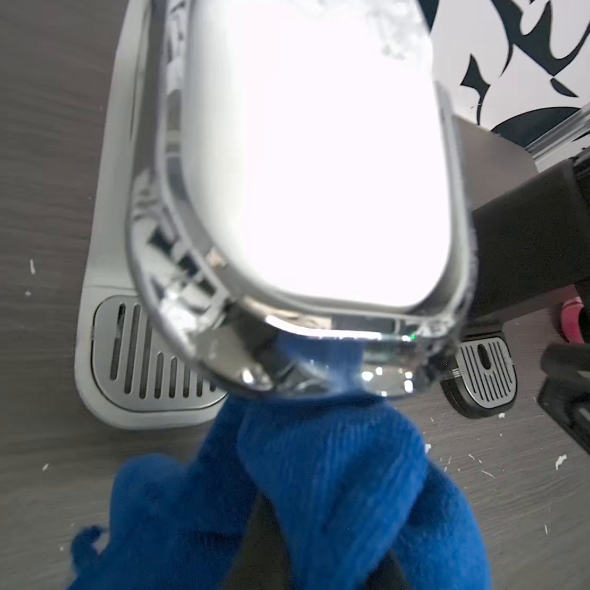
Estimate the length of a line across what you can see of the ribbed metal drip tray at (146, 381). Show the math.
Physical size ≈ 8.0 cm
Opposite edges: (94, 318), (180, 410)
Size in pixels = √((180 - 94)² + (410 - 318)²) = 126 px
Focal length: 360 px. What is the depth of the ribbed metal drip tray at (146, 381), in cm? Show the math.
Depth = focal length × physical size / size in pixels = 360 × 8.0 / 126 = 22.9 cm
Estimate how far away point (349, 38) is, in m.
0.090
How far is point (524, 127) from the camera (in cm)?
80.7
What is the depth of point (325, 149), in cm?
7.4
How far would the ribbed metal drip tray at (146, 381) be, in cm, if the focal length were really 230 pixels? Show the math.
Depth = focal length × physical size / size in pixels = 230 × 8.0 / 126 = 14.6 cm
